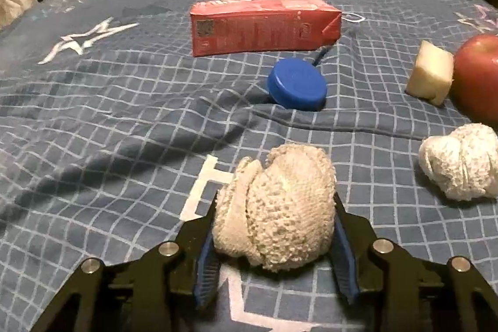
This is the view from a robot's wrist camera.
Horizontal move in the image needed to bring the white crumpled cloth at pixel (467, 168) to the blue cap at pixel (298, 84): left.
In the image, the white crumpled cloth at pixel (467, 168) is, relative to the balled-up beige knit cloth at pixel (278, 207), on the right.
The depth of the white crumpled cloth at pixel (467, 168) relative to the red carton at pixel (265, 27), from the camera's perspective: closer.
